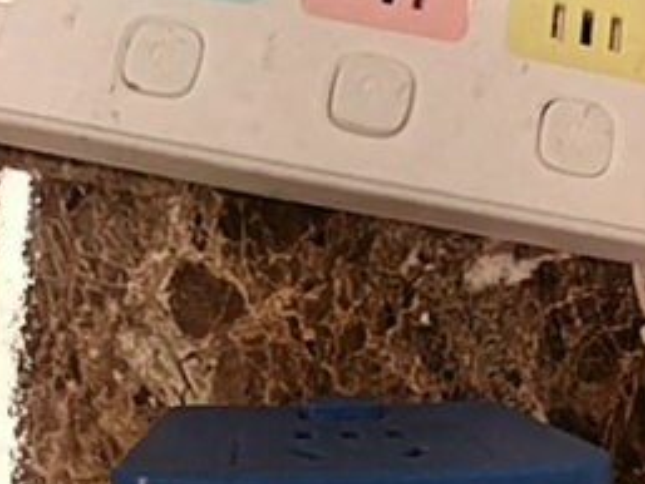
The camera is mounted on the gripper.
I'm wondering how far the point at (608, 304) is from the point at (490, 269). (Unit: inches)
~1.1 inches
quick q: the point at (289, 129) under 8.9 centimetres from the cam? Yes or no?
No
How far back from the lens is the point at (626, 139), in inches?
The point at (626, 139) sits about 6.5 inches away.
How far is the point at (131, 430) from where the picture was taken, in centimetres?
It's roughly 18.5 centimetres from the lens.
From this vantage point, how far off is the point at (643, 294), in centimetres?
19.0 centimetres, roughly.
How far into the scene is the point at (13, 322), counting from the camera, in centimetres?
Roughly 18.7 centimetres from the viewpoint.
